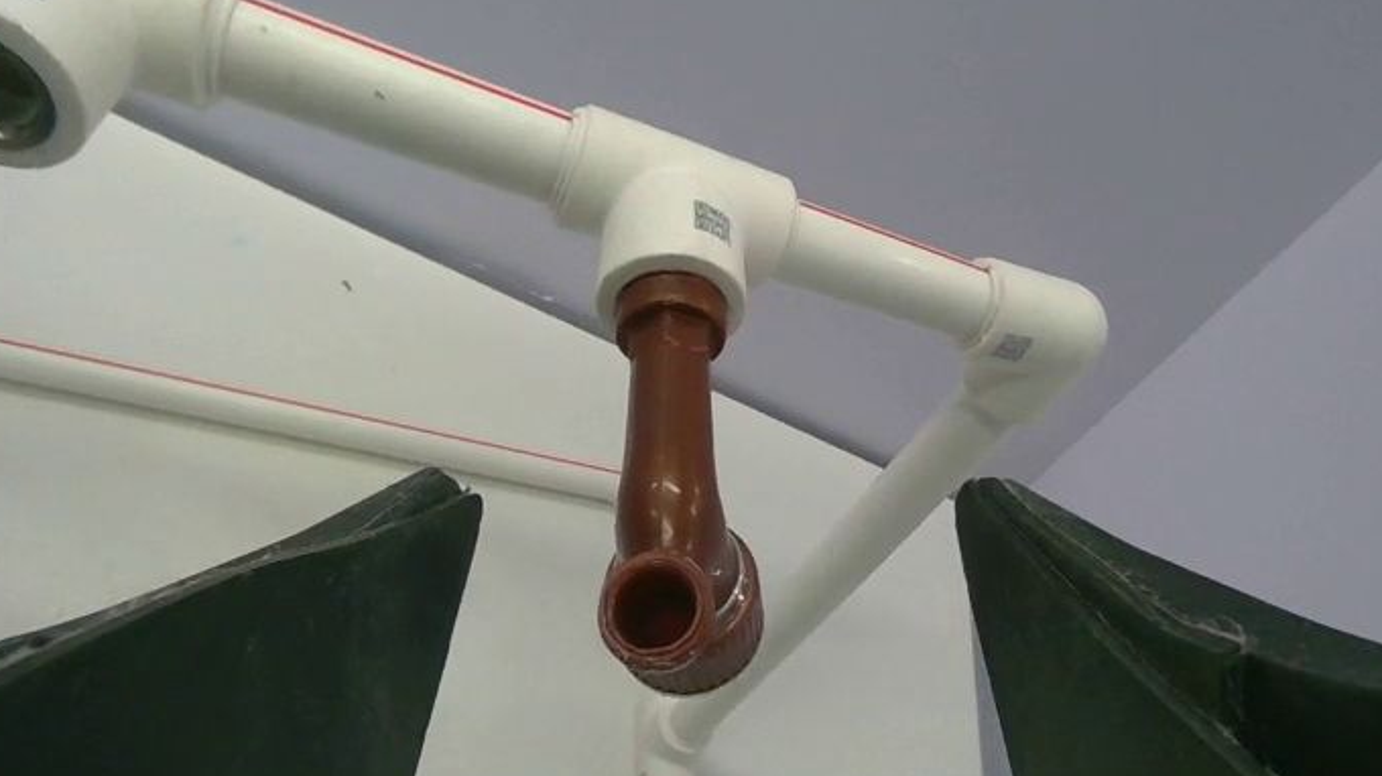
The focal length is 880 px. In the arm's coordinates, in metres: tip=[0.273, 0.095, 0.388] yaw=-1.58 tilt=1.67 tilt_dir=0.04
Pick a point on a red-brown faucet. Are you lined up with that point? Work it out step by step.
Red-brown faucet: pixel (679, 602)
Spot straight below the gripper: (665, 547)
Error right in the image ≈ 0.003 m
Error up in the image ≈ -0.010 m
Image right, in the arm's axes = (cos(yaw), sin(yaw)) = (cos(-1.58), sin(-1.58)) = (-0.009, -1.000)
Image up, in the arm's axes = (-sin(yaw), cos(yaw)) = (1.000, -0.009)
Move = error right × image right + error up × image up = 0.003 × (-0.009, -1.000) + (-0.010) × (1.000, -0.009) = (-0.010, -0.003) m
New position = tip + move = (0.273, 0.095) + (-0.010, -0.003) = (0.263, 0.092) m
Distance to move = √((-0.010)² + (-0.003)²) = 0.010 m
Lined up (within 0.02 m)? 0.010 < 0.02, so yes
